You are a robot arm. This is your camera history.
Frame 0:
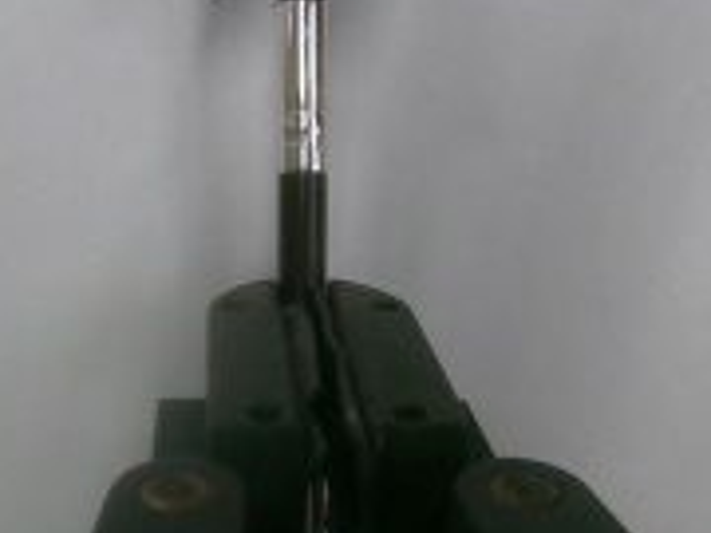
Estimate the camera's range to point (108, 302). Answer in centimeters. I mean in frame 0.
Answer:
~11.1 centimeters.
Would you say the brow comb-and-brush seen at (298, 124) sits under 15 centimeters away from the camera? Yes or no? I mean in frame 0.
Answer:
Yes.
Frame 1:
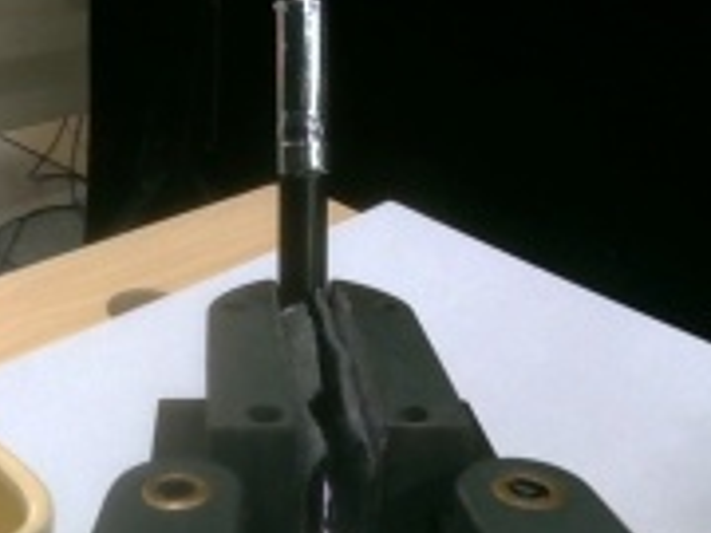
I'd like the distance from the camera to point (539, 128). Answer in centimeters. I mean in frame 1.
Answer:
~115.5 centimeters.
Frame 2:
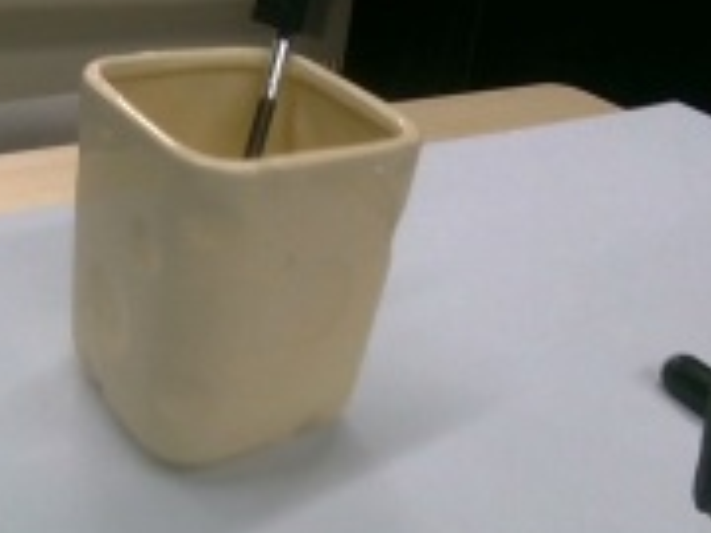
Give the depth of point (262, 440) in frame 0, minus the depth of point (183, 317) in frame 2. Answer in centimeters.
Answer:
-15.5 centimeters.
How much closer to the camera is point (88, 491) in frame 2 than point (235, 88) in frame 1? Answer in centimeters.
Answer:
122.9 centimeters.
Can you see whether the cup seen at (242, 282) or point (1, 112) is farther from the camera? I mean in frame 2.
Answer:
Point (1, 112).
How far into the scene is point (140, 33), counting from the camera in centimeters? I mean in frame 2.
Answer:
~162.8 centimeters.
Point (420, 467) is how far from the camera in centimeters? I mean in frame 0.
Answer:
~7.5 centimeters.
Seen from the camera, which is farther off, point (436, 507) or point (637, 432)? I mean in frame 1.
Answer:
Point (637, 432).
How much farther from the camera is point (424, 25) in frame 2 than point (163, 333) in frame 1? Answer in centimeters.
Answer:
104.5 centimeters.
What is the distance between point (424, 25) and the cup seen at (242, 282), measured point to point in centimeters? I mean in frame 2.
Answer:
~135.8 centimeters.
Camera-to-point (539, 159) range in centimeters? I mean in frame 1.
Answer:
~116.7 centimeters.
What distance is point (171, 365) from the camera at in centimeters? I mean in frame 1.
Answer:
~44.4 centimeters.
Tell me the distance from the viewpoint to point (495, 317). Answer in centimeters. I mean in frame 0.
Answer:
~12.5 centimeters.
